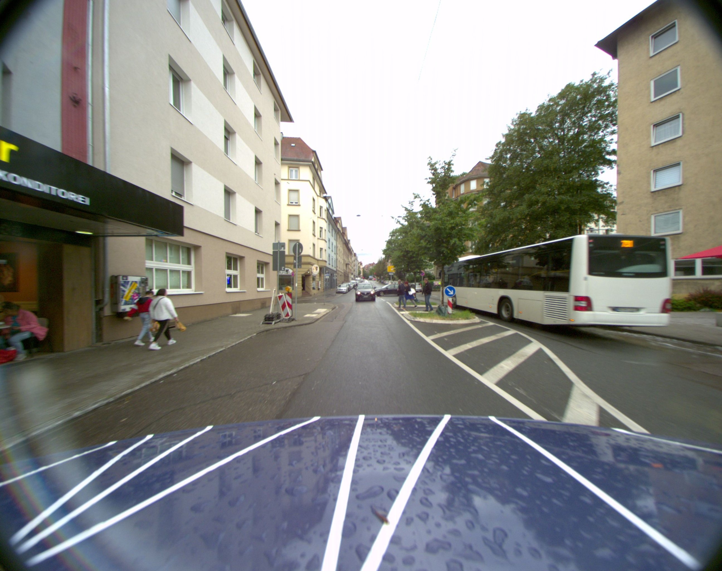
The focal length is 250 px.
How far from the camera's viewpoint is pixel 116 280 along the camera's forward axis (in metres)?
7.16

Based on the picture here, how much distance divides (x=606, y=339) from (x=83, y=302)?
15.0 metres

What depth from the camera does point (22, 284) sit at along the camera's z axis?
6.51m

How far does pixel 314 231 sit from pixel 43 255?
30180mm

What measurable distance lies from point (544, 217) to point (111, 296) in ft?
82.9

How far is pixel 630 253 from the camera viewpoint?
629 centimetres

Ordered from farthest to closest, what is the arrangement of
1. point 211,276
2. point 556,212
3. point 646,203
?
1. point 556,212
2. point 646,203
3. point 211,276

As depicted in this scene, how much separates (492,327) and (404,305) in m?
5.56

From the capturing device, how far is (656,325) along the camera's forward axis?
6343 millimetres

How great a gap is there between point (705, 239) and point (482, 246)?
12.6m

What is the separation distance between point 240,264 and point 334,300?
12.1 m

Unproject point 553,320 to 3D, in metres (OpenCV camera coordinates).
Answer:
(5.80, 0.97, 7.72)

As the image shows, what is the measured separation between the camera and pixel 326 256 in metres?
40.3

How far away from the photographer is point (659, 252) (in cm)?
636

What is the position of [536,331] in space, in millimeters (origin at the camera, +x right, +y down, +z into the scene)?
(5971, 1472, 8676)

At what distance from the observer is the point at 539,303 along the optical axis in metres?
8.28

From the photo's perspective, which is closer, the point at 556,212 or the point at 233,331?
the point at 233,331

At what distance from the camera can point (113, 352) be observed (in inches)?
262

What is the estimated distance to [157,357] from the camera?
6.29 m

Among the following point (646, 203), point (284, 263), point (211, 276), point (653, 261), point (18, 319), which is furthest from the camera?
point (284, 263)

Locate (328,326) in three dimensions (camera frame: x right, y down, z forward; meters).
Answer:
(-1.39, 1.56, 10.50)

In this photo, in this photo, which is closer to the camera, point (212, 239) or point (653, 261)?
point (653, 261)

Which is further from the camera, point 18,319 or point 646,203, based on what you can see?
point 646,203
